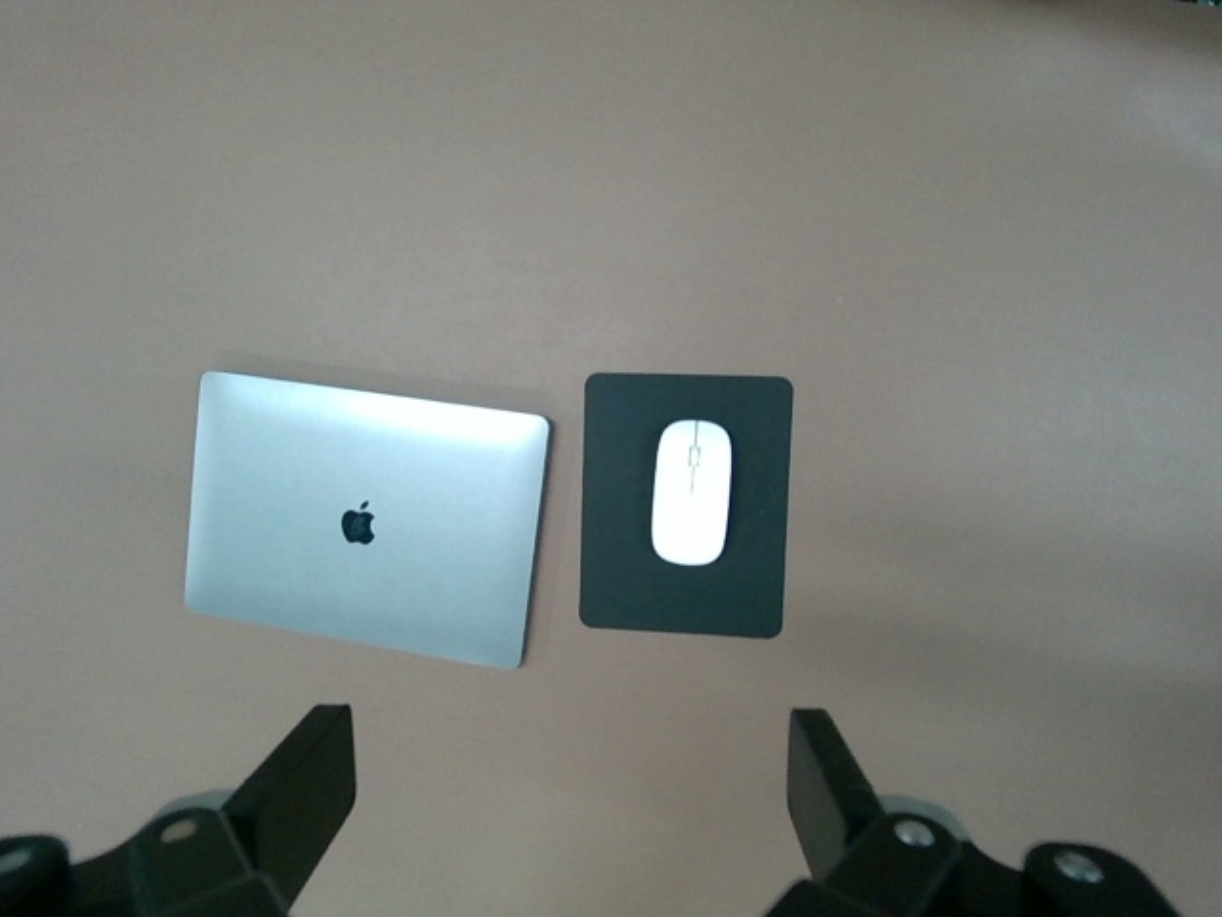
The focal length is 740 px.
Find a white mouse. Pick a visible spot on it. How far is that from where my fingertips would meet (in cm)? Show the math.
Where the fingertips would meet: at (570, 746), depth ≈ 16.4 cm
White mouse: at (694, 447), depth ≈ 57.8 cm
Forward = object depth − fingertip depth = 57.8 − 16.4 = 41.4 cm
Right of the fingertips ≈ 7.0 cm
Down from the fingertips ≈ -7.7 cm
Distance = √(forward² + right² + down²) = √(41.4² + 7.0² + (-7.7)²) = 42.7 cm
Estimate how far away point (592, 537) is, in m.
0.607
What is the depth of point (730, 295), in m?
0.581
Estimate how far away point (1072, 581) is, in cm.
56.8
